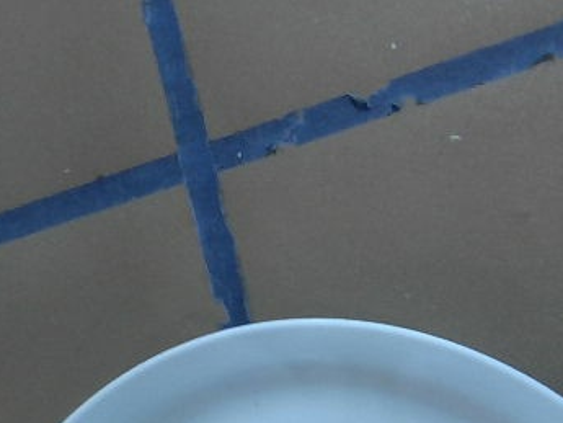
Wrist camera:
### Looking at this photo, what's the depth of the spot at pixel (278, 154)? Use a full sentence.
In camera coordinates, the spot at pixel (278, 154) has a depth of 21.3 centimetres.

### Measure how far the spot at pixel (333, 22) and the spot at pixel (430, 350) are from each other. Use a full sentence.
The estimated distance from the spot at pixel (430, 350) to the spot at pixel (333, 22) is 9.9 centimetres.

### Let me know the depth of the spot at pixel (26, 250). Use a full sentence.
The spot at pixel (26, 250) lies at roughly 22.5 centimetres from the camera.

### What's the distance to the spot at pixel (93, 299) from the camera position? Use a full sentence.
From the viewpoint of this photo, the spot at pixel (93, 299) is 21.7 centimetres away.

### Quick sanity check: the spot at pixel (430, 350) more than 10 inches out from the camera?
No.

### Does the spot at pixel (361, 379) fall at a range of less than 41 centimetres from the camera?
Yes.

